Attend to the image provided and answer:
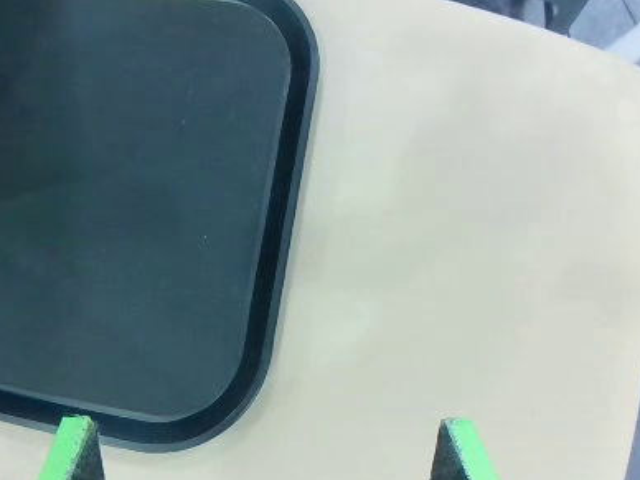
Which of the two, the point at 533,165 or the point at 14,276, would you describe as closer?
the point at 14,276

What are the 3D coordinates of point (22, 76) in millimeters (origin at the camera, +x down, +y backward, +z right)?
(-97, -304, -169)

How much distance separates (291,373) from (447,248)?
110 millimetres

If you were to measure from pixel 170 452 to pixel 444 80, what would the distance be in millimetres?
257

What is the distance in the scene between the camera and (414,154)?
1.084ft

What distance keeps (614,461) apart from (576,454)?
32 millimetres

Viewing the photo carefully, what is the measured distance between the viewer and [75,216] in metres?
0.299

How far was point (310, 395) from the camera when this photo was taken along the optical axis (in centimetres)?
30.7

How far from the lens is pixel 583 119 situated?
0.349 metres

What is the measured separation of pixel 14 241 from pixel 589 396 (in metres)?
0.345

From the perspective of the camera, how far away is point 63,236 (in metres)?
0.297

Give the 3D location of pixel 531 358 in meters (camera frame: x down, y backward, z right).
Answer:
(0.067, -0.326, 0.124)

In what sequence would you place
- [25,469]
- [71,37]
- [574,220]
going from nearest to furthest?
[25,469] < [71,37] < [574,220]

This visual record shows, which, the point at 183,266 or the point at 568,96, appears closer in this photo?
the point at 183,266

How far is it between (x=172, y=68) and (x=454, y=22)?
0.171 meters

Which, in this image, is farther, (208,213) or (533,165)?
(533,165)

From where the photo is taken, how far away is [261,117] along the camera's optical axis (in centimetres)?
31.8

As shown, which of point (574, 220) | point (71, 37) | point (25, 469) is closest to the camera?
point (25, 469)

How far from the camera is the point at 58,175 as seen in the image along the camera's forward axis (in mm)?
300

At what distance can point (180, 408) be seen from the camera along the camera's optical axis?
0.966 ft

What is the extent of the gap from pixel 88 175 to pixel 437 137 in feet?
0.641

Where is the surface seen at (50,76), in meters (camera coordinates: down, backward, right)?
(-0.095, -0.306, -0.151)

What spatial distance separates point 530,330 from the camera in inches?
12.89
